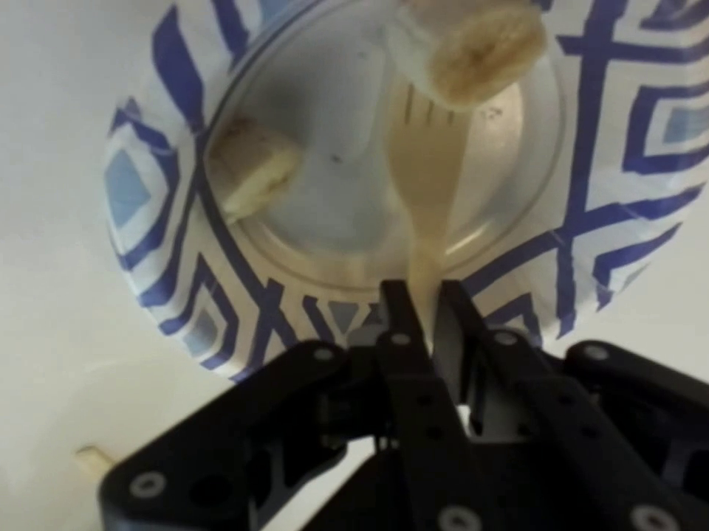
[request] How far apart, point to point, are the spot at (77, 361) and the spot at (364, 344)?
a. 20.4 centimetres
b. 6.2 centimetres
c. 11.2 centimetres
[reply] c
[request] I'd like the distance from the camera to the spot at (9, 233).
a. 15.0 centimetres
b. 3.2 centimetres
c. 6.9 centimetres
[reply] a
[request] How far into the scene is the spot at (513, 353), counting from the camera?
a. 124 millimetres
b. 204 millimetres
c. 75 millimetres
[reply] a
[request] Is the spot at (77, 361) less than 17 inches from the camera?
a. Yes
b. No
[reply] a
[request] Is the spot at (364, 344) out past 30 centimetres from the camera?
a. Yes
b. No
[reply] b
